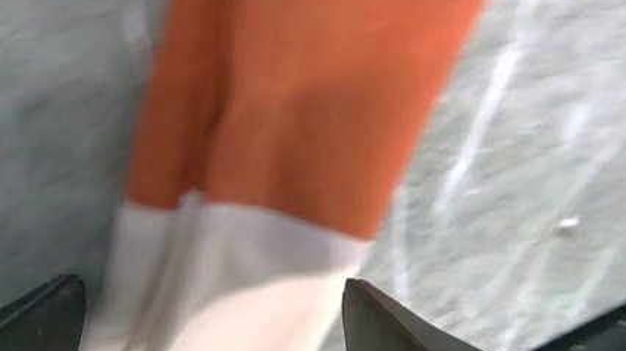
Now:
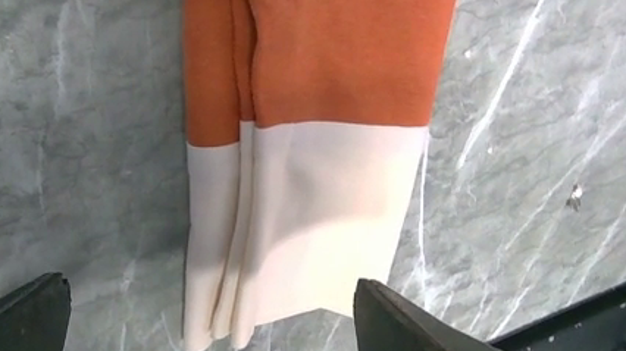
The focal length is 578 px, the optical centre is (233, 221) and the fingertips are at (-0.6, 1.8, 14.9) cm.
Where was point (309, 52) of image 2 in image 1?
[272, 139]
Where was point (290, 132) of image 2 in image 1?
[234, 216]
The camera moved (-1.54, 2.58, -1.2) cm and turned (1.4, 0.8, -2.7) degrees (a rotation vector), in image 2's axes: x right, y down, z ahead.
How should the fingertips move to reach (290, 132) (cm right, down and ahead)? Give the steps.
Match in image 1: (234, 216)
Lens distortion: small
Corrected for the turn = (234, 216) rotated by (-1.4, -0.8, 2.7) degrees = (226, 230)
Disparity in y = 230 - 132 = 98 px
Pixels from centre = 230 - 221 = 9 px
Depth = (focal length · move down - pixels from centre · move ahead) / disparity = (578 · 2.58 - 9 · (-1.2)) / 98 = (1491.24 - (-10.8)) / 98 = 1502.04 / 98 = 15.3 cm
Right of the camera = (x - centre x) · depth / focal length = (290 - 233) · 15.3 / 578 = 1.5 cm
Down from the camera = (y - centre y) · depth / focal length = (132 - 221) · 15.3 / 578 = -2.4 cm
Offset = (right, down, depth) - fingertips = (1.5, -2.4, 15.3) - (-0.6, 1.8, 14.9) = (2.1, -4.2, 0.4) cm
Between the fingers? no
